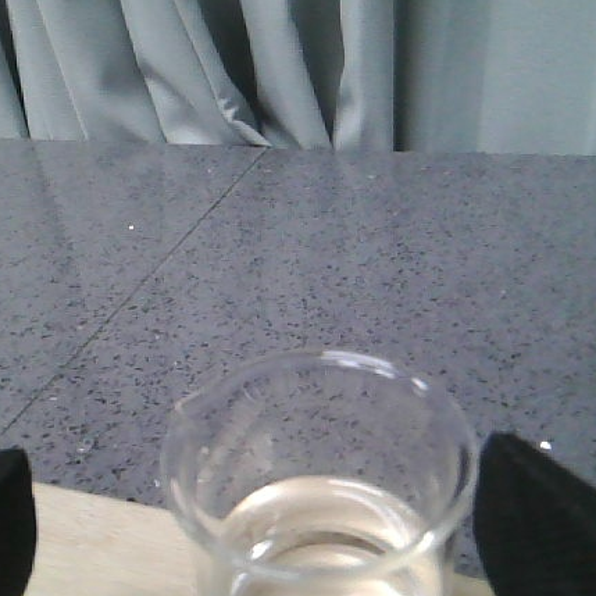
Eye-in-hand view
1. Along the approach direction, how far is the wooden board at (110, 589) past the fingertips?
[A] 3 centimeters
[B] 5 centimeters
[A]
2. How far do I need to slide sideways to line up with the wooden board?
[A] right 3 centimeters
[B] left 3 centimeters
[B]
